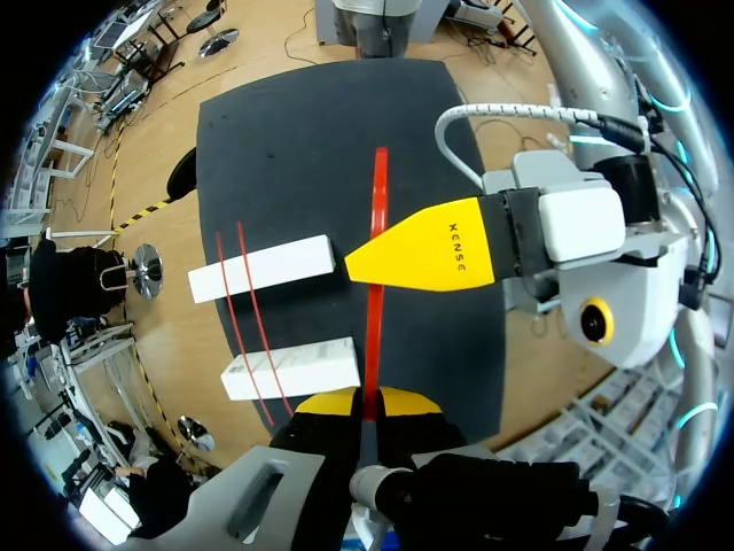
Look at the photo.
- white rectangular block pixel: (260, 265)
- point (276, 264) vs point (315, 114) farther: point (315, 114)
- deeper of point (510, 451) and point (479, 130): point (510, 451)
